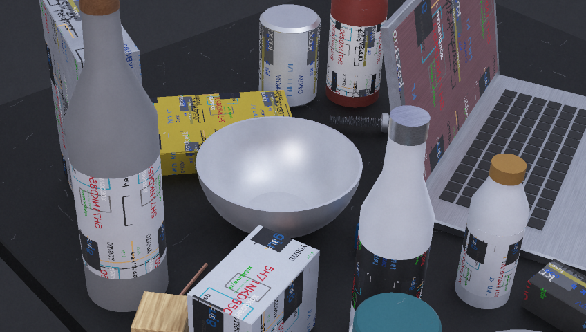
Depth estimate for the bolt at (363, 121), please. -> approx. 41.6 inches
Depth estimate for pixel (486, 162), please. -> approx. 39.2 inches
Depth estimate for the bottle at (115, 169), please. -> approx. 28.0 inches
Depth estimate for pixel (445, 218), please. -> approx. 35.9 inches
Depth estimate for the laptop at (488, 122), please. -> approx. 41.9 inches
